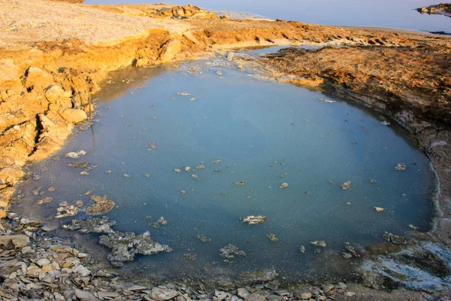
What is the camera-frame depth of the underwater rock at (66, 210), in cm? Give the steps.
Edge pixels: (55, 214), (79, 209)
True size across the line of sight ≈ 39.8 cm
Apparent size = √((79 - 55)² + (214 - 209)²) = 25 px
Focal length ≈ 320 px
Distance = focal length · true size / apparent size = 320 · 39.8 / 25 = 509.4 cm
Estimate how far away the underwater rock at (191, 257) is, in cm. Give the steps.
Edge pixels: (184, 255), (196, 258)
True size across the line of sight ≈ 18.0 cm
Apparent size = √((196 - 184)² + (258 - 255)²) = 12 px
Distance = focal length · true size / apparent size = 320 · 18.0 / 12 = 480.0 cm
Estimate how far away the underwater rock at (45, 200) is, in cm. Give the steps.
Edge pixels: (37, 202), (52, 199)
True size across the line of sight ≈ 26.4 cm
Apparent size = √((52 - 37)² + (202 - 199)²) = 15 px
Distance = focal length · true size / apparent size = 320 · 26.4 / 15 = 563.2 cm
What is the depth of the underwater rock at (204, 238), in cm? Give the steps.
Edge pixels: (197, 234), (210, 241)
True size across the line of sight ≈ 22.0 cm
Apparent size = √((210 - 197)² + (241 - 234)²) = 15 px
Distance = focal length · true size / apparent size = 320 · 22.0 / 15 = 469.3 cm
